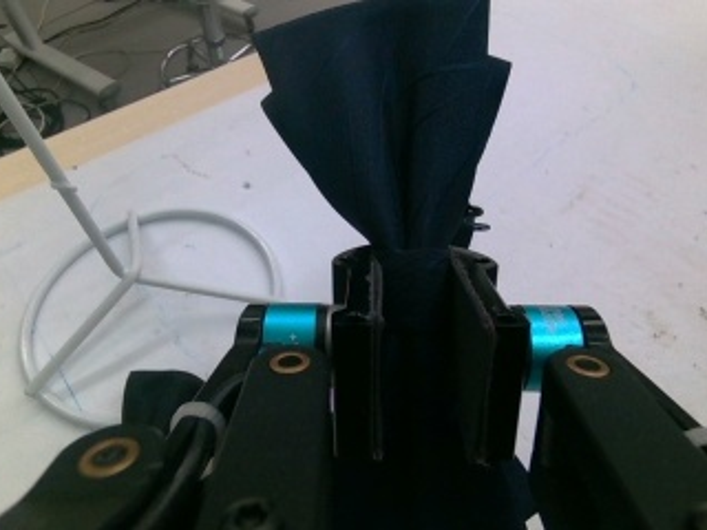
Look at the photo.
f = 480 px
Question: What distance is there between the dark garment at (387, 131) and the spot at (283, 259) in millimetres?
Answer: 207

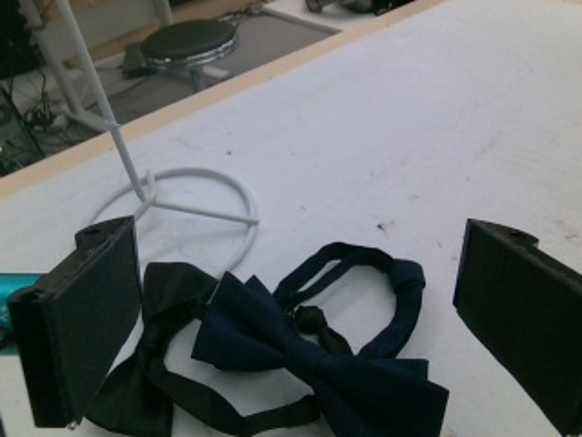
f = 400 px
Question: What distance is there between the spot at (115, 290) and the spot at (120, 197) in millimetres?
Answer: 264

